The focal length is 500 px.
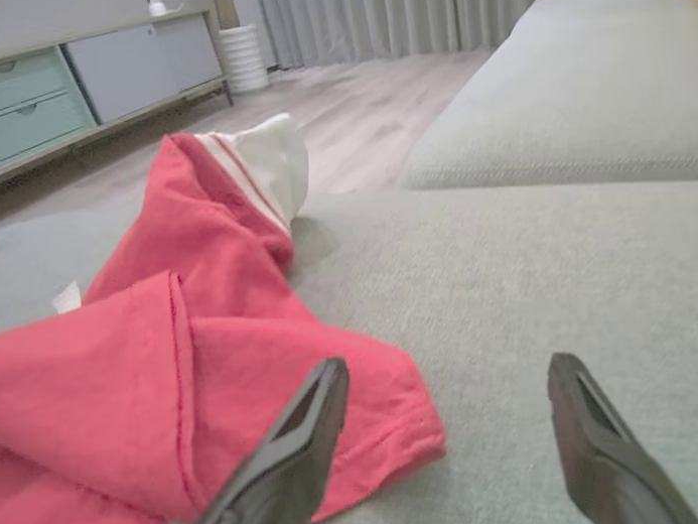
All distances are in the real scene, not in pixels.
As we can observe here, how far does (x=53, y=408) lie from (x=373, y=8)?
3889 millimetres

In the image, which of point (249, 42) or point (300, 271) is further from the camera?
point (249, 42)

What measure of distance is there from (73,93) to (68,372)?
2409 mm

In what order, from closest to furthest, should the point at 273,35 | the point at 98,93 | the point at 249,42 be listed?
the point at 98,93, the point at 249,42, the point at 273,35

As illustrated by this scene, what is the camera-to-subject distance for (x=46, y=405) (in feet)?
0.588

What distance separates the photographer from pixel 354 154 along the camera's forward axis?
1.876 metres

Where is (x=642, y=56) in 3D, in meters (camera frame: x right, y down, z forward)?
(0.445, -0.317, 0.735)

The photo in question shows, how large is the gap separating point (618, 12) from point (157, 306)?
141.0 cm

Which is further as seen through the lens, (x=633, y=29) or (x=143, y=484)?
(x=633, y=29)

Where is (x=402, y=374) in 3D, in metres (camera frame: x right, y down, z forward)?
(0.018, 0.038, 0.164)

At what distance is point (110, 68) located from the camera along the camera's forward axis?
240.0 centimetres

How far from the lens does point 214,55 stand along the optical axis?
3.005m

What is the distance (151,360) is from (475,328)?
0.434 ft

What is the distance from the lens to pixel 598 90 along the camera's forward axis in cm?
61.5

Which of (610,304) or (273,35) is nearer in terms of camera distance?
(610,304)

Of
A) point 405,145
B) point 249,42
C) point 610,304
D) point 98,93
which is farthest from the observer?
point 249,42

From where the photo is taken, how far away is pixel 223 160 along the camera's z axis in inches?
11.77

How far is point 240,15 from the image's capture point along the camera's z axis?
3.585 metres

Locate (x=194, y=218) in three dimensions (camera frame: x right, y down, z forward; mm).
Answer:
(-69, -19, 250)

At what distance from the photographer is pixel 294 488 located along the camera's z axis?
7.8 cm

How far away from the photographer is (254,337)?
0.194 meters

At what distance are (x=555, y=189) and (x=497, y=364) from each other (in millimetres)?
212

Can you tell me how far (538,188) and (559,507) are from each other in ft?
0.908
